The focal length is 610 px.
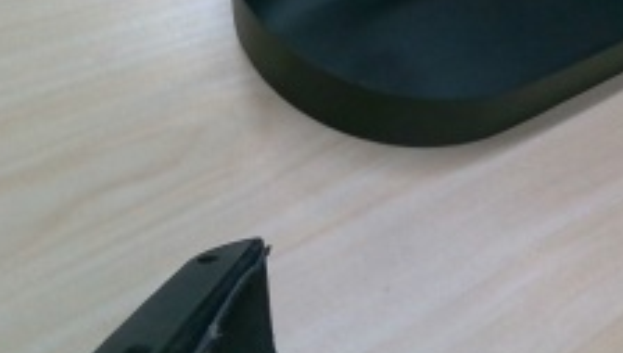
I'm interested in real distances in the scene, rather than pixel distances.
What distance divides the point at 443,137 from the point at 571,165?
0.055 m

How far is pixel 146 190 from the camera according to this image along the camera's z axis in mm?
225

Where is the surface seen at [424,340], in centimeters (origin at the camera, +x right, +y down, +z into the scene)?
(3.7, 5.5, 19.4)

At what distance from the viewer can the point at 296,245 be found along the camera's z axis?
213 mm

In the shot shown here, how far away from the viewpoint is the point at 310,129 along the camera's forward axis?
24.0cm

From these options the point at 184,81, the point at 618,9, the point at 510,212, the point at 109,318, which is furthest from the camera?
the point at 618,9

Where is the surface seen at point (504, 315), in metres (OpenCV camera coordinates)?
(0.067, 0.048, 0.199)

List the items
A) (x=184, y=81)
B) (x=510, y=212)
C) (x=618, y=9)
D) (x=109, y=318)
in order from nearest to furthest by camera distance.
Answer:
1. (x=109, y=318)
2. (x=510, y=212)
3. (x=184, y=81)
4. (x=618, y=9)

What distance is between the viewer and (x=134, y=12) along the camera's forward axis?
0.891 ft

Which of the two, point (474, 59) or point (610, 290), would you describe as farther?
point (474, 59)

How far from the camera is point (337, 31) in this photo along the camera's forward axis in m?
0.268

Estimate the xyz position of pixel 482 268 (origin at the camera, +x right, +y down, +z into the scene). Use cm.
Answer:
(6.1, 3.3, 20.9)

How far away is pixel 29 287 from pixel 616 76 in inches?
9.69

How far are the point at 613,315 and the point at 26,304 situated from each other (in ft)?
0.637

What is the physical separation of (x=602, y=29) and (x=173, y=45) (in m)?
0.194

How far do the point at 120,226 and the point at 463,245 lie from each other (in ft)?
0.386

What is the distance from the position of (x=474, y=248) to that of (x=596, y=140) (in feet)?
0.261

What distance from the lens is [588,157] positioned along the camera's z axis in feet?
0.776

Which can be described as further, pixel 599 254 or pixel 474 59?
pixel 474 59

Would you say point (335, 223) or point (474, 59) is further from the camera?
point (474, 59)

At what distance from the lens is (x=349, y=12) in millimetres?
275

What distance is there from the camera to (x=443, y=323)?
0.646 feet

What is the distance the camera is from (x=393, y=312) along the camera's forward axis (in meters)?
0.200
